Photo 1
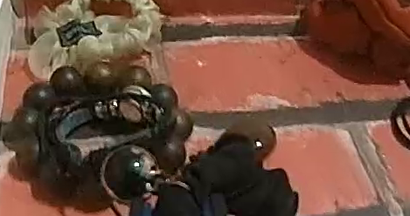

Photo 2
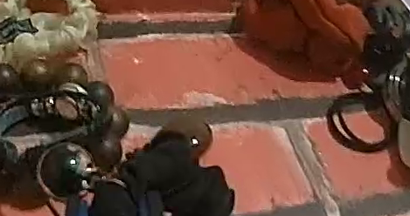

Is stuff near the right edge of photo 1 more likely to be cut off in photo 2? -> No
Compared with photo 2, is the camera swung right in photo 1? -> No
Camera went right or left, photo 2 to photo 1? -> Left
